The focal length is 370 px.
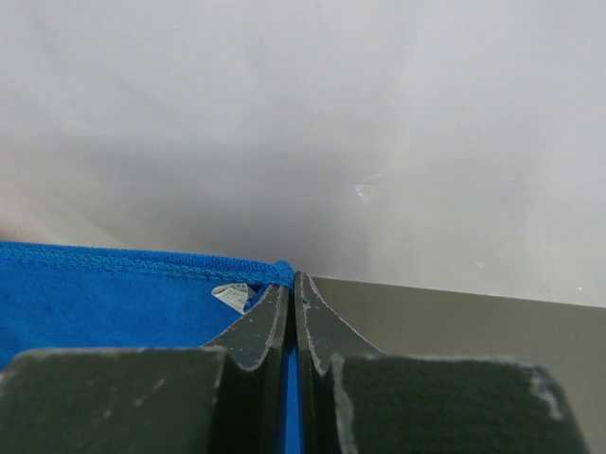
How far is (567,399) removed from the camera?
1.055 ft

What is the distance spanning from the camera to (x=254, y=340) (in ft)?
0.267

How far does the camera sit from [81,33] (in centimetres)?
18.5

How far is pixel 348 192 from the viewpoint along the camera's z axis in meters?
0.267

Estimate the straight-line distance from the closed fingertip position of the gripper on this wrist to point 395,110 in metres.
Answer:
0.107

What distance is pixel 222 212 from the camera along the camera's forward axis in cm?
32.8

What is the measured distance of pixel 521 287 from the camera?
13.73 inches

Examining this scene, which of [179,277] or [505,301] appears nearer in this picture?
[179,277]

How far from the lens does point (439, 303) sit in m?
0.378

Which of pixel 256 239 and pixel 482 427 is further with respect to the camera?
pixel 256 239

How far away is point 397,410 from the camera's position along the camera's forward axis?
0.101 ft

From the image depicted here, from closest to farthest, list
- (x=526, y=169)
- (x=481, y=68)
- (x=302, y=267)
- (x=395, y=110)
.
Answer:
1. (x=481, y=68)
2. (x=395, y=110)
3. (x=526, y=169)
4. (x=302, y=267)

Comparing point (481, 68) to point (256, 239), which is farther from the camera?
point (256, 239)

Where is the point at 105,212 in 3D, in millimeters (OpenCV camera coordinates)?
(-200, -18, 373)

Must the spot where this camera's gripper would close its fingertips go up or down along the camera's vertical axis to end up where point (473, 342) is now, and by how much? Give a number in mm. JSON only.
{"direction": "down", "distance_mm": 88}

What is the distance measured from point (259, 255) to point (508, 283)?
0.246 m

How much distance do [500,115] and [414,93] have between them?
0.045 m

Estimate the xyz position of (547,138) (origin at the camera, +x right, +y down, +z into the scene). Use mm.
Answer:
(127, -48, 191)

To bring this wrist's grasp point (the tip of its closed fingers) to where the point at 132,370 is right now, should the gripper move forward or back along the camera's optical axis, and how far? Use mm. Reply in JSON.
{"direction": "back", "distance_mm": 116}

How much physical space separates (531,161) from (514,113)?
41mm

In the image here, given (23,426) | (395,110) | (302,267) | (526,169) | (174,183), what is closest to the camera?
(23,426)

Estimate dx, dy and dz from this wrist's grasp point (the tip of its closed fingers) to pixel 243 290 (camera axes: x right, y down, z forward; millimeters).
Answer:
(-21, 5, 6)

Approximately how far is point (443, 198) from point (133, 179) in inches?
9.55

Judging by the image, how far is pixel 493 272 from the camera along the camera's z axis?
0.335 m

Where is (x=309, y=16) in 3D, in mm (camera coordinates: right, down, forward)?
(3, -91, 157)

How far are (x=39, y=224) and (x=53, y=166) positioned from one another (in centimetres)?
17.0

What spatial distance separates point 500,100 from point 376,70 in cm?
6.1
